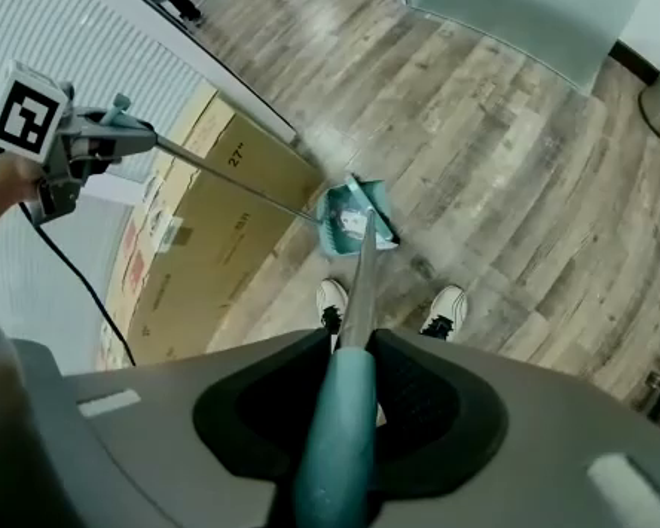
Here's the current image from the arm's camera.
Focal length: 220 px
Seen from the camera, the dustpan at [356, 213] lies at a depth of 0.74 meters.
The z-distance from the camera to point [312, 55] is 0.82 meters.
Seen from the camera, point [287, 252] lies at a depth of 0.87 meters.
